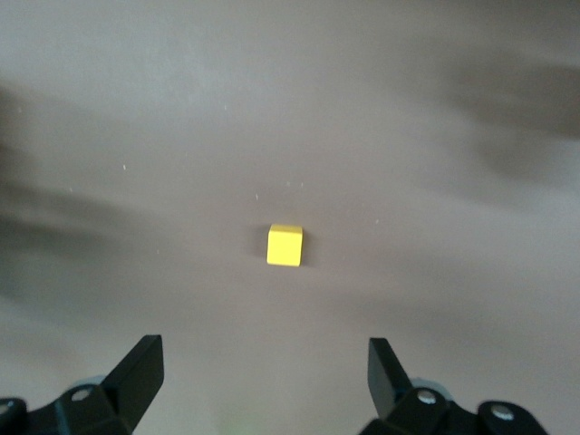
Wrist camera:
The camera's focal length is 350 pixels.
Depth estimate for the yellow block, please.
A) 73.2cm
B) 52.1cm
=> B
How wide is the yellow block where the fingers would close on it?
A) 3.0cm
B) 7.7cm
C) 4.8cm
=> C
